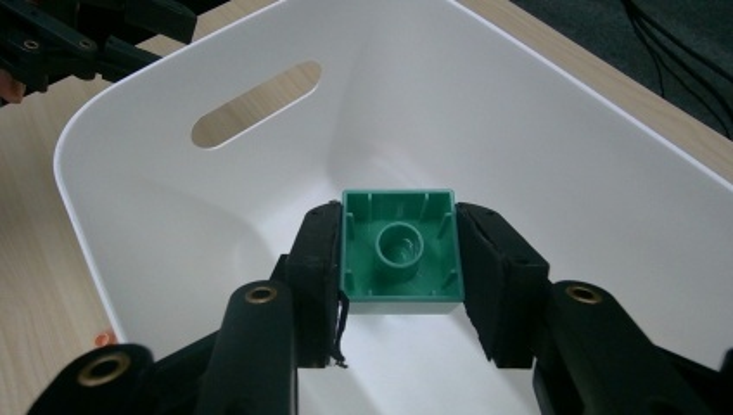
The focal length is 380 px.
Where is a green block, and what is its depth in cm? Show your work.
Location: (400, 253)
Edges: (401, 191), (401, 313)
Apparent size = 313 - 191 = 122 px
Real size ≈ 3.2 cm
Distance from the camera = focal length * real size / apparent size = 380 * 3.2 / 122 = 10.0 cm
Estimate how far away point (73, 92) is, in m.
0.357
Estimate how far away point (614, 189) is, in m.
0.163
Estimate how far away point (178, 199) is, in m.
0.213
